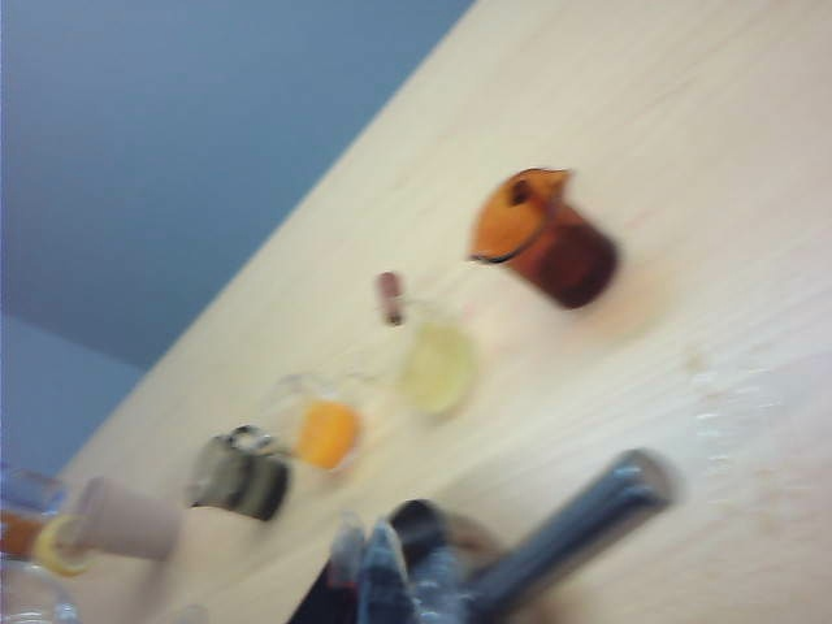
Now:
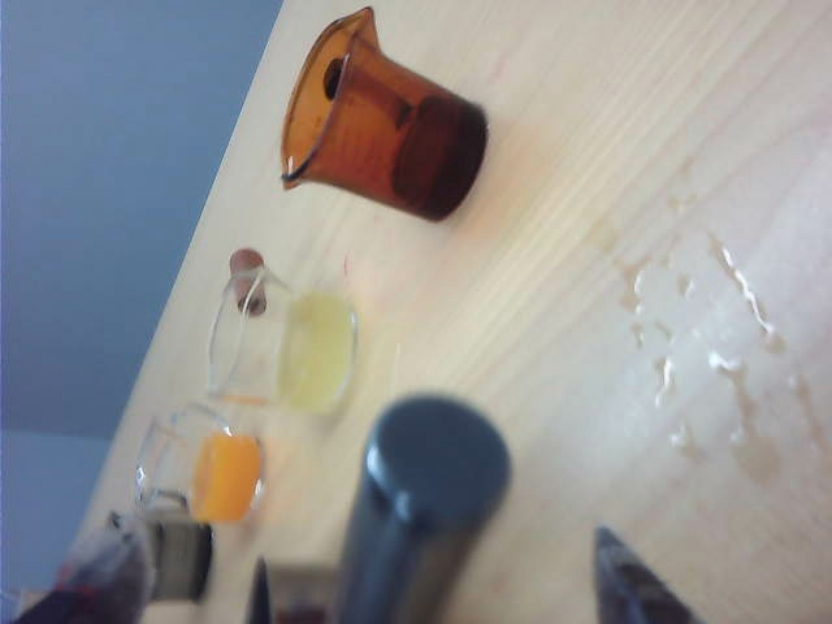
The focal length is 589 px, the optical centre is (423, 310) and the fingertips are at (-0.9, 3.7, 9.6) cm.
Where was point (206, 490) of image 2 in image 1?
[312, 440]
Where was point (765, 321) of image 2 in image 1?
[795, 450]
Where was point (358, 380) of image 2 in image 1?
[469, 397]
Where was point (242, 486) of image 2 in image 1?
[342, 445]
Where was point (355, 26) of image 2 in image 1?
[554, 179]
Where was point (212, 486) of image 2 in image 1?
[319, 439]
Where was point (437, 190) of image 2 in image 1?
[575, 291]
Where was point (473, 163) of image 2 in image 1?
[604, 280]
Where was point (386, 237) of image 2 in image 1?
[513, 301]
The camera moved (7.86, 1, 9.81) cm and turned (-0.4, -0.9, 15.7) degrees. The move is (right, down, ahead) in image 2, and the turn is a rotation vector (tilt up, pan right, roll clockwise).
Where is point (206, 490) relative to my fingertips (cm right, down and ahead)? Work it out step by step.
Match in image 1: (312, 440)
Lens distortion: small
Without the rotation = (312, 440) rotated by (0.4, 0.9, -15.7) degrees = (360, 459)
Disparity in x = 360 - 206 = 154 px
Pixels from centre = 360 - 423 = -63 px
Depth = (focal length × move right - pixels from centre × move ahead) / disparity = (589 × 7.86 - (-63) × 9.81) / 154 = (4629.54 - (-618.03)) / 154 = 5247.57 / 154 = 34.1 cm
Right of the camera = (x - centre x) × depth / focal length = (206 - 423) × 34.1 / 589 = -12.6 cm
Down from the camera = (y - centre y) × depth / focal length = (490 - 310) × 34.1 / 589 = 10.4 cm
From the fingertips = (right, down, depth) - fingertips = (-12.6, 10.4, 34.1) - (-0.9, 3.7, 9.6) = (-11.7, 6.7, 24.5) cm
Is that point where the fingertips would close? no
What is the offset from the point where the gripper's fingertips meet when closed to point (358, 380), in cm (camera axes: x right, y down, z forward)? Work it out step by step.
Match in image 1: (469, 397)
Lens distortion: small
Without the rotation = (469, 397) rotated by (0.4, 0.9, -15.7) degrees = (499, 376)
Disparity in x = 499 - 358 = 141 px
Pixels from centre = 499 - 423 = 76 px
Depth = (focal length × move right - pixels from centre × move ahead) / disparity = (589 × 7.86 - 76 × 9.81) / 141 = (4629.54 - 745.56) / 141 = 3883.98 / 141 = 27.5 cm
Right of the camera = (x - centre x) × depth / focal length = (358 - 423) × 27.5 / 589 = -3.0 cm
Down from the camera = (y - centre y) × depth / focal length = (380 - 310) × 27.5 / 589 = 3.3 cm
From the fingertips = (right, down, depth) - fingertips = (-3.0, 3.3, 27.5) - (-0.9, 3.7, 9.6) = (-2.1, -0.4, 17.9) cm
Is that point where the fingertips would close? no
